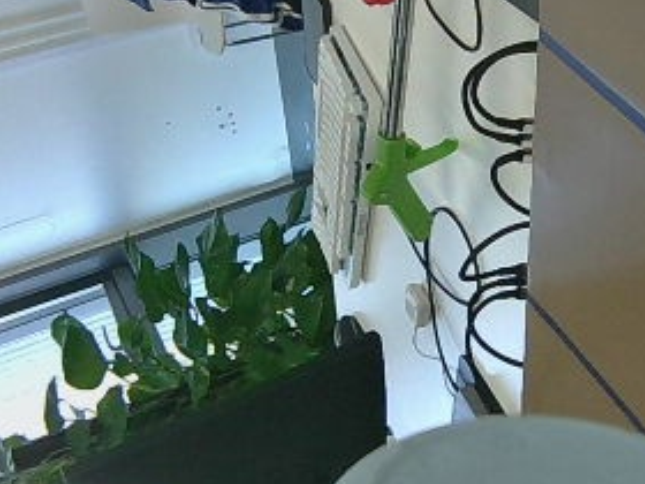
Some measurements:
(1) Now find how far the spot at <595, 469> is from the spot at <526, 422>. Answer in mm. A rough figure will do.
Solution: ~14 millimetres.
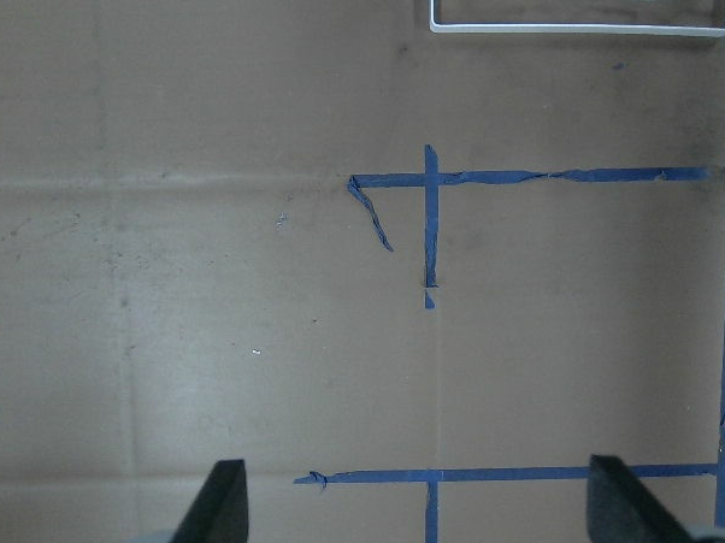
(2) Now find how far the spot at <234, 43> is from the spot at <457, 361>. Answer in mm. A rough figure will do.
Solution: ~301 millimetres.
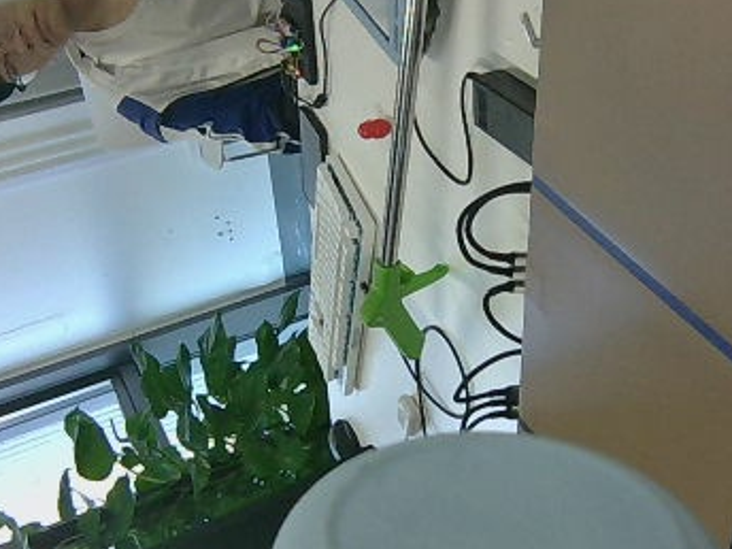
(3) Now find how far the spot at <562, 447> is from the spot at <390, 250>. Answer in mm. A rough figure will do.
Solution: ~839 millimetres.
